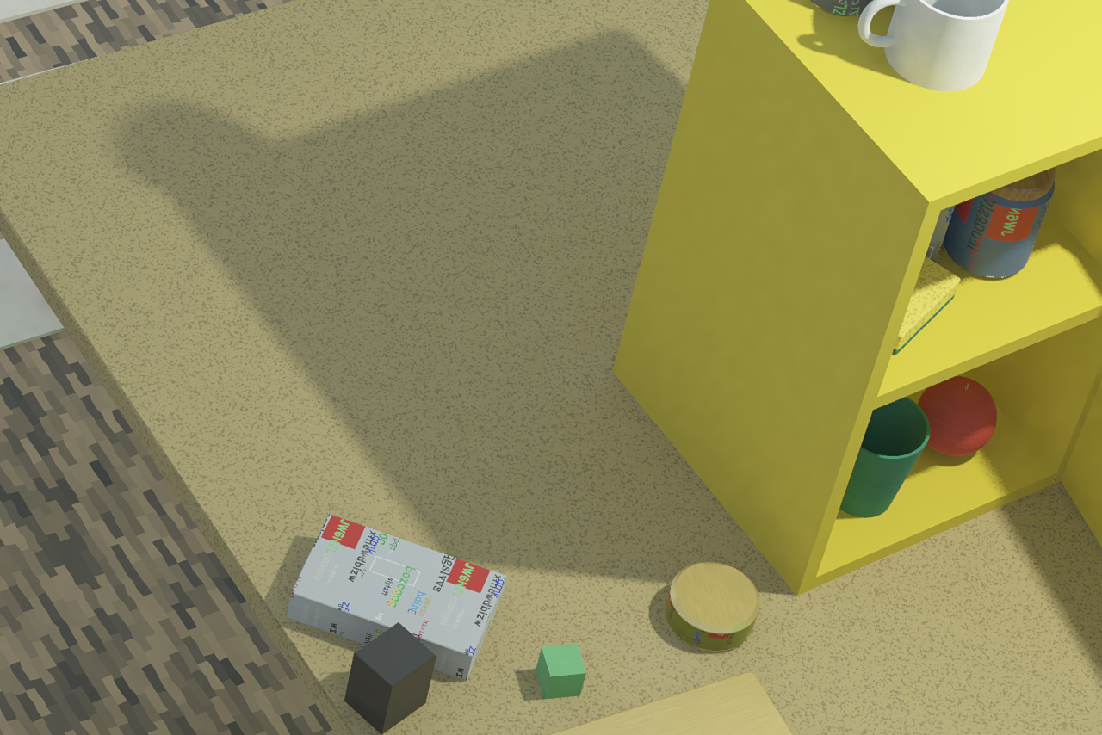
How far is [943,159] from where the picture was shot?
3265 millimetres

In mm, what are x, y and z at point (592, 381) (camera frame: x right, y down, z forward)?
(41, 14, 3757)

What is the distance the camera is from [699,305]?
359.2cm

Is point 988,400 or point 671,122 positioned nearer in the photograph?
point 988,400

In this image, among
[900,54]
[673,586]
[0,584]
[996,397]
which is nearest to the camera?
[900,54]

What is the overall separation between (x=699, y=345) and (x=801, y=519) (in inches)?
7.64

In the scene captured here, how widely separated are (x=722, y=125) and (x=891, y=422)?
0.38 m

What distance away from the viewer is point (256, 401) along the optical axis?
12.031ft

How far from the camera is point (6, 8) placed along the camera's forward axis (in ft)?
13.85

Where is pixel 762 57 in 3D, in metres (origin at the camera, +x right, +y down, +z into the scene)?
(0.186, -0.273, 3.368)

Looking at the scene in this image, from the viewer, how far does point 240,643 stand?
4.39 m

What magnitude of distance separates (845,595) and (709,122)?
483 mm

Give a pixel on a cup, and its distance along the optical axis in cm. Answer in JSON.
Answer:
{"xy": [885, 457], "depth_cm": 358.7}

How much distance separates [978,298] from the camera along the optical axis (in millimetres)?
3529

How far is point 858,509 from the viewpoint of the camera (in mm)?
3661

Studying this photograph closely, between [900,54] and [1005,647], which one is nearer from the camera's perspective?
[900,54]

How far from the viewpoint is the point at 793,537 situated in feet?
11.76

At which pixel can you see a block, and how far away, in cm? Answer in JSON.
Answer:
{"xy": [390, 677], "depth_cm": 337.8}

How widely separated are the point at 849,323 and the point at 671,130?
677 millimetres
